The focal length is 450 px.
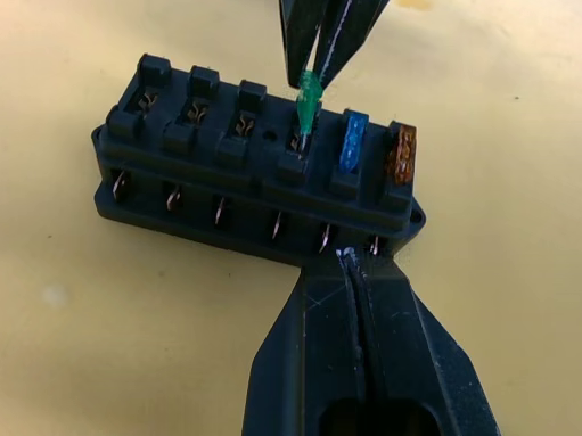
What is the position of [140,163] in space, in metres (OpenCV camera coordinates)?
(-0.042, -0.015, 0.127)

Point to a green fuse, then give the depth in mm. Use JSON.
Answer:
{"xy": [308, 100], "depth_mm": 125}

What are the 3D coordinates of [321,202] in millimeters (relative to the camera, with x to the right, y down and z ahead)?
(9, -4, 126)

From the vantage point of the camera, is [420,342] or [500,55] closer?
[420,342]

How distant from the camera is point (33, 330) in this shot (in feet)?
0.392

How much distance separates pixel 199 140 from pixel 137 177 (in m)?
0.022

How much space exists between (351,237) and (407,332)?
0.070 m

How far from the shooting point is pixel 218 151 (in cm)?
12.3

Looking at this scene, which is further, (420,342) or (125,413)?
(125,413)

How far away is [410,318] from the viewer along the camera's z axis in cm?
6.7

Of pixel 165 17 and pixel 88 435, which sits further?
pixel 165 17

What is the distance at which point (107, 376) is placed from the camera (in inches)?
4.55

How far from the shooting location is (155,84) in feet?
0.452

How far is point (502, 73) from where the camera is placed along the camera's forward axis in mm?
210

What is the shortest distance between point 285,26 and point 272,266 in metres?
0.070

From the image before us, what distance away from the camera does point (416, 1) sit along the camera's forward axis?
22.9 centimetres

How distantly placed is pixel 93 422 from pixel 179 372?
0.076ft

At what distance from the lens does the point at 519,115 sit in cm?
19.5
